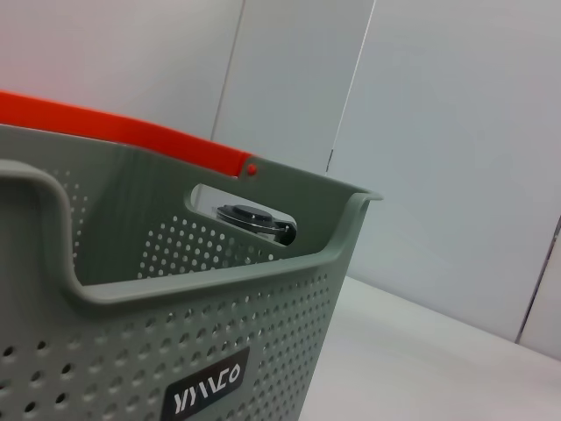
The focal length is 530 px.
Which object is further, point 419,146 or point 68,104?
point 419,146

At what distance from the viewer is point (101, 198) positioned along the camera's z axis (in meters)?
0.468

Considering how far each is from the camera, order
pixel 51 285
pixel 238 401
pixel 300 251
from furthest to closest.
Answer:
1. pixel 300 251
2. pixel 238 401
3. pixel 51 285

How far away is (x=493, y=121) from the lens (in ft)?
2.649

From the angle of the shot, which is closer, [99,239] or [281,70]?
[99,239]

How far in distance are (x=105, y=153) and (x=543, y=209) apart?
625mm

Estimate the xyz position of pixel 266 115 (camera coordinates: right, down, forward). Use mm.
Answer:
(-11, -134, 729)

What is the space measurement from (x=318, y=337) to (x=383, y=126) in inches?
23.67

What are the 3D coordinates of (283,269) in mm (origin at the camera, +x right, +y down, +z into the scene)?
(4, 26, 246)

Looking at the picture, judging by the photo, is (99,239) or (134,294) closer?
(134,294)

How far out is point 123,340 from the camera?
0.595ft

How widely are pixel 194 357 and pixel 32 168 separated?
116 mm

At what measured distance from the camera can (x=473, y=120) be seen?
82.0 centimetres

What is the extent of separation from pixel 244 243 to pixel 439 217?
503mm

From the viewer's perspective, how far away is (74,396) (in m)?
0.172

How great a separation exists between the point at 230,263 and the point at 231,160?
87 millimetres

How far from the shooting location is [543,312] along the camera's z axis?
0.790m

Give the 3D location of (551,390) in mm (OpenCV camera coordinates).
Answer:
(331, 212, 643)

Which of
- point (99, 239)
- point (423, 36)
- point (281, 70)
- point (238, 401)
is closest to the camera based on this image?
point (238, 401)

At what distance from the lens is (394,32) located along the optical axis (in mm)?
870

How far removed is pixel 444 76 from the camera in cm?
83.7

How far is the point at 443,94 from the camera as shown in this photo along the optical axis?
83.9 cm

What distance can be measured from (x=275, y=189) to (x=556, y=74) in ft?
1.804
